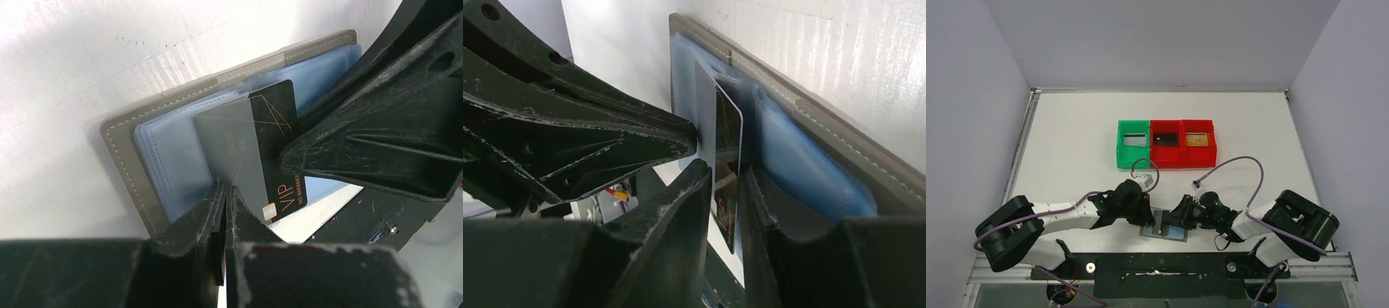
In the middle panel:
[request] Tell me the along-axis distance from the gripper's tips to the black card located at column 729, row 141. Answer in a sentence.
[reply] Only counting the approach direction, the black card located at column 729, row 141 is forward of the fingertip plane by 0.009 meters.
